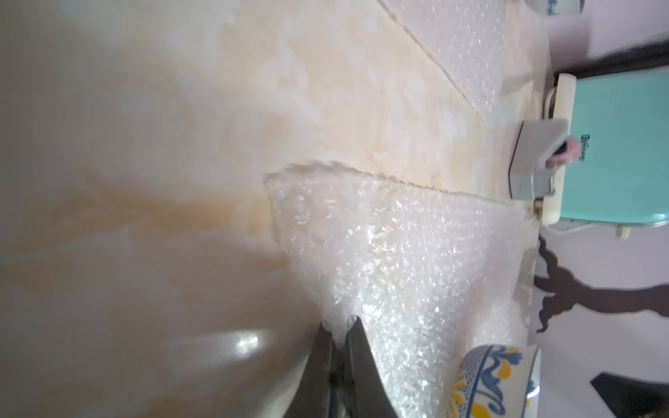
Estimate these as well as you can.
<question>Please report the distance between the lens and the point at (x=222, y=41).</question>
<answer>About 6.2 centimetres</answer>
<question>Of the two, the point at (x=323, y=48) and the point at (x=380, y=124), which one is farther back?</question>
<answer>The point at (x=380, y=124)</answer>
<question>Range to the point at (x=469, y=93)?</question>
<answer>About 18.5 centimetres</answer>
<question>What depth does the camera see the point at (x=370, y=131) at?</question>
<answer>About 10.6 centimetres</answer>
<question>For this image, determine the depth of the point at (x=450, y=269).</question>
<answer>About 18.0 centimetres</answer>
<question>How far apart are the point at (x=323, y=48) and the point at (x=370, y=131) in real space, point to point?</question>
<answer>About 3.7 centimetres</answer>
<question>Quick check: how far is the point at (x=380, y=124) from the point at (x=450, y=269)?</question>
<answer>About 12.7 centimetres</answer>
